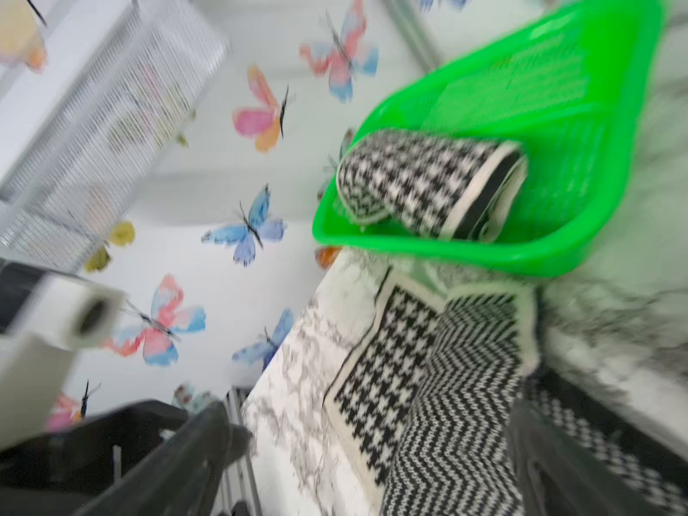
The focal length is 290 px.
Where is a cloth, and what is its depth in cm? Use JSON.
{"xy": [445, 185], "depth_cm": 29.7}
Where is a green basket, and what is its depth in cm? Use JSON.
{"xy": [548, 90], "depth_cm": 33.3}
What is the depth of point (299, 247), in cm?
57.8
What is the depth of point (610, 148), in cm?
19.3
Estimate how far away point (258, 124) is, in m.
0.484
